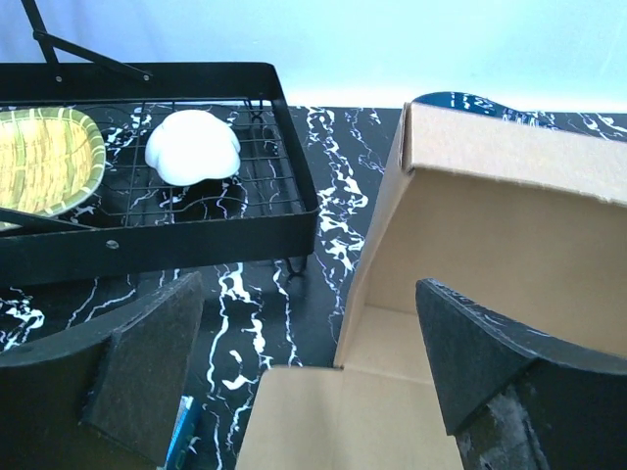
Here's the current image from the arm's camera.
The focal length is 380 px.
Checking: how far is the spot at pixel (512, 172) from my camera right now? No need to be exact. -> Estimated at 15 cm.
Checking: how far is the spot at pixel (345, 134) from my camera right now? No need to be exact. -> Estimated at 51 cm.
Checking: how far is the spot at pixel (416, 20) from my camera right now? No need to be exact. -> Estimated at 51 cm.
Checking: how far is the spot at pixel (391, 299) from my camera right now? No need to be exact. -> Estimated at 31 cm.
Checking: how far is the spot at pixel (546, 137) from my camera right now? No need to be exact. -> Estimated at 18 cm.
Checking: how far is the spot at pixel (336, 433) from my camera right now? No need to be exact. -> Estimated at 25 cm.
